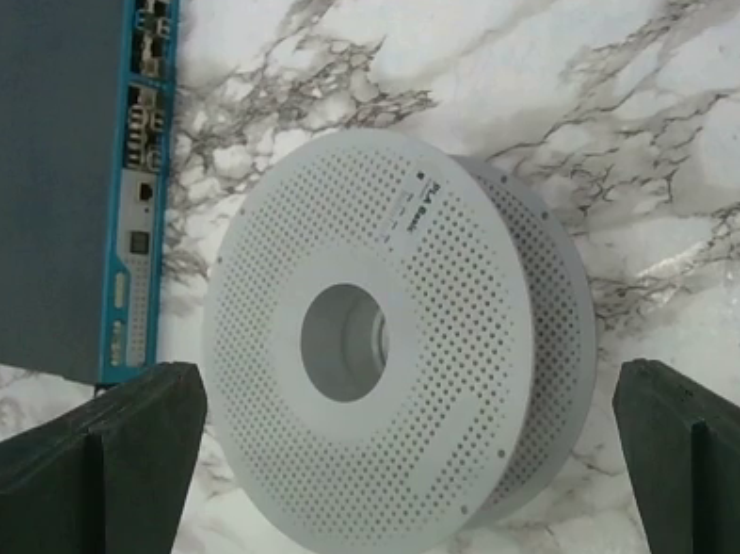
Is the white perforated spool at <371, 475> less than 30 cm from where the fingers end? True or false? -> true
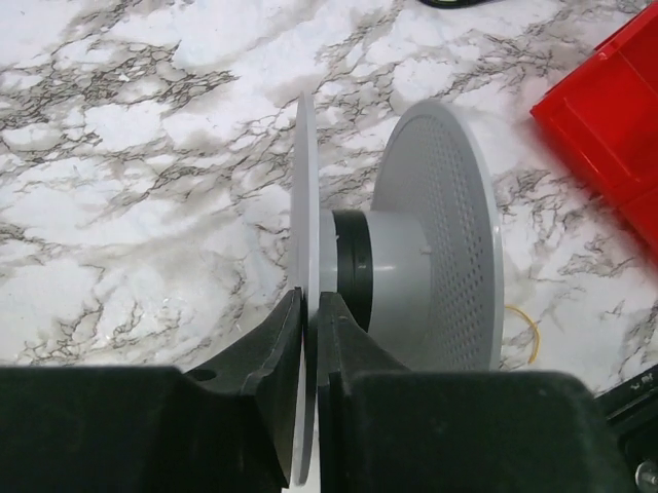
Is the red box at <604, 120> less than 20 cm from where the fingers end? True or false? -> false
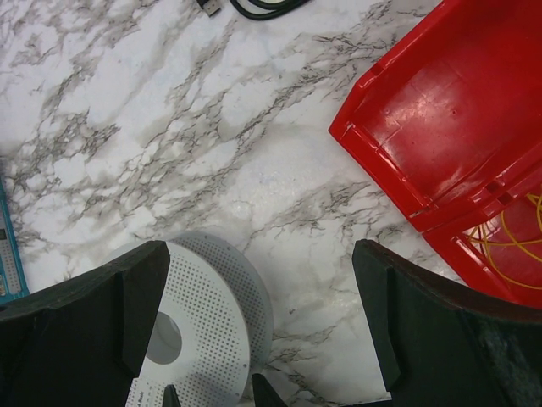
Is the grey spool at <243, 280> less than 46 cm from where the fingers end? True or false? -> true
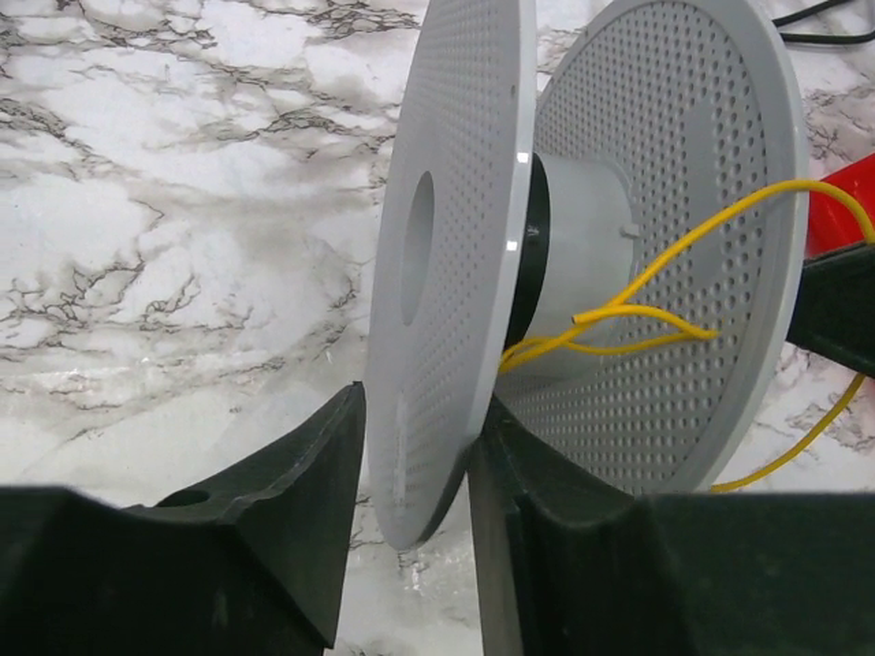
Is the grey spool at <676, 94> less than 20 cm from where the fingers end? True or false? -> true
